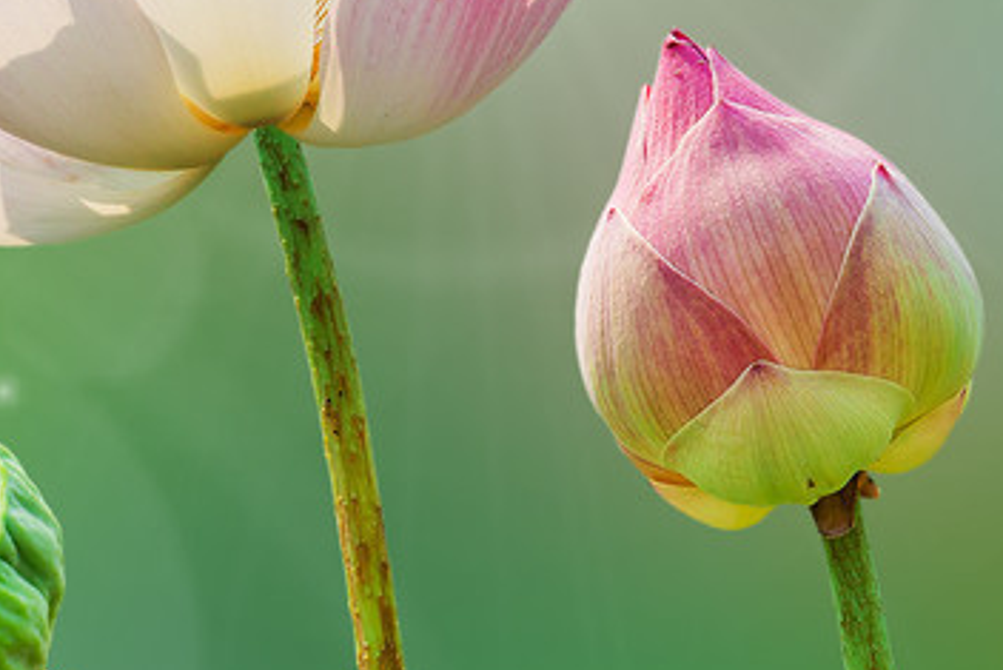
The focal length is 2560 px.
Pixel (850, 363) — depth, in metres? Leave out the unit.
0.54
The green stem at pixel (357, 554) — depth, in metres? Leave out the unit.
0.55
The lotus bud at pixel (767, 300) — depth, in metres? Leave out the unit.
0.54
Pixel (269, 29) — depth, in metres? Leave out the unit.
0.55
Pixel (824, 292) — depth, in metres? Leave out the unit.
0.54
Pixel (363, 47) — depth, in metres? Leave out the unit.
0.54
